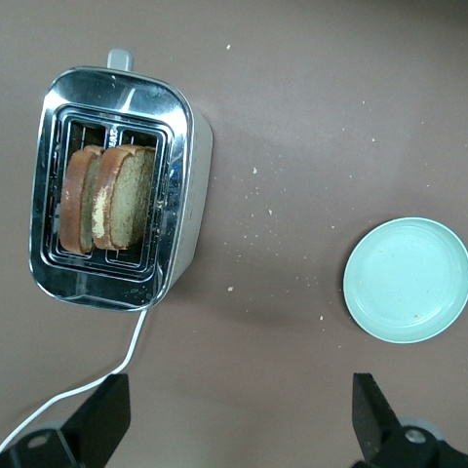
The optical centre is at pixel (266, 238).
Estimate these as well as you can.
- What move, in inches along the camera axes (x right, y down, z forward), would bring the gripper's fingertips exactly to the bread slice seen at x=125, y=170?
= (-4.8, -5.0, 7.5)
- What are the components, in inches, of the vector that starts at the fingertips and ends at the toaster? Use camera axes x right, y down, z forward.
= (-5.7, -7.5, 8.1)
